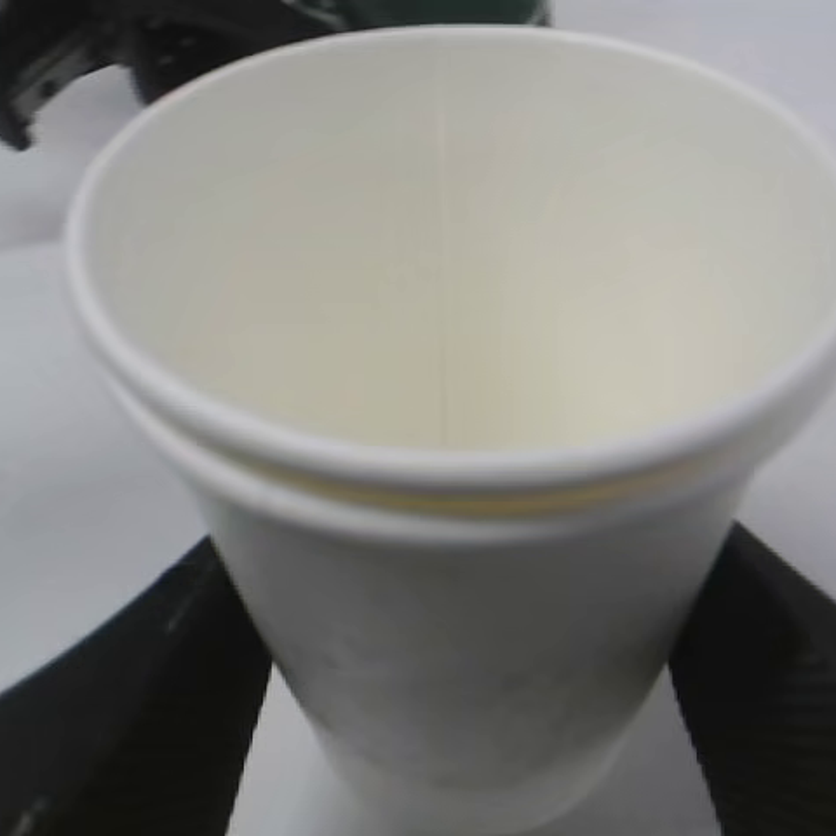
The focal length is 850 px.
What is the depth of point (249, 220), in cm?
10.2
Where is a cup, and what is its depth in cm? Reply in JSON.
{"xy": [465, 309], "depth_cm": 12.4}
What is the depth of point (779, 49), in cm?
42.2
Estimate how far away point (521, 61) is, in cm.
10.2
